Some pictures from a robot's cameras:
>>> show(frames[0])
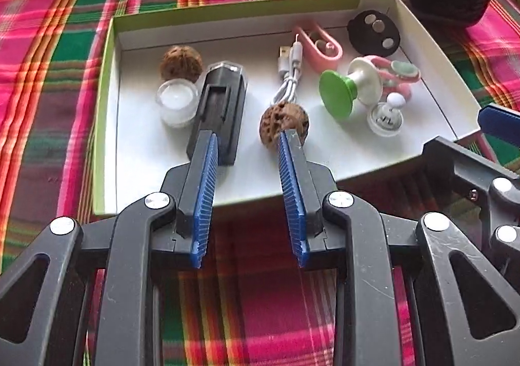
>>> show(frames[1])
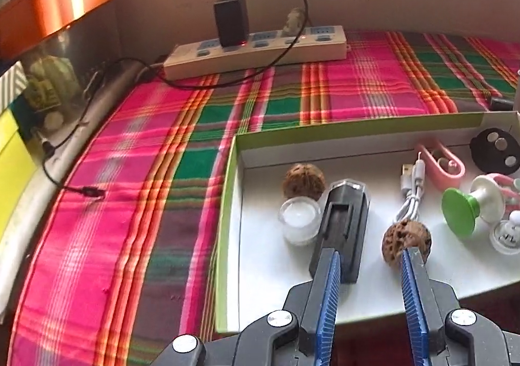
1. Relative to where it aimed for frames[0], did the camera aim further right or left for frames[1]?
left
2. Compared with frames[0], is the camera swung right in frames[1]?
no
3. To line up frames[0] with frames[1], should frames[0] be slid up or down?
down
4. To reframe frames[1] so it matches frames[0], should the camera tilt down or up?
down
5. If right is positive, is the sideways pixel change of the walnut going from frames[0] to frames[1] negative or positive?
positive
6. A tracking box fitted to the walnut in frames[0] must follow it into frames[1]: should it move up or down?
down
